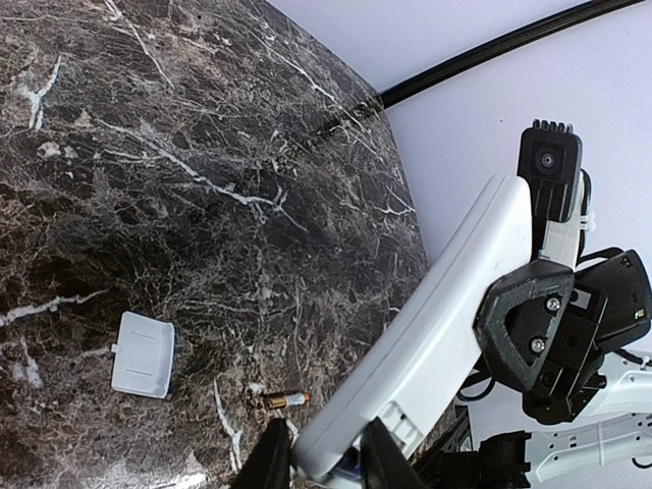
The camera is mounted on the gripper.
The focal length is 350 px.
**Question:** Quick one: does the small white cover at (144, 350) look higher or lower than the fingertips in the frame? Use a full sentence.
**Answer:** In the frame, the small white cover at (144, 350) appears higher than the fingertips.

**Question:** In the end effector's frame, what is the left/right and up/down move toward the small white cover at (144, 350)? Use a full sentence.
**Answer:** To center the small white cover at (144, 350) on the tool axis, the gripper moves 10.9cm to the left and 4.9cm down.

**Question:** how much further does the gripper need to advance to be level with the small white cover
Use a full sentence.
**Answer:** Only counting the approach direction, the small white cover is forward of the fingertip plane by 8.4cm.

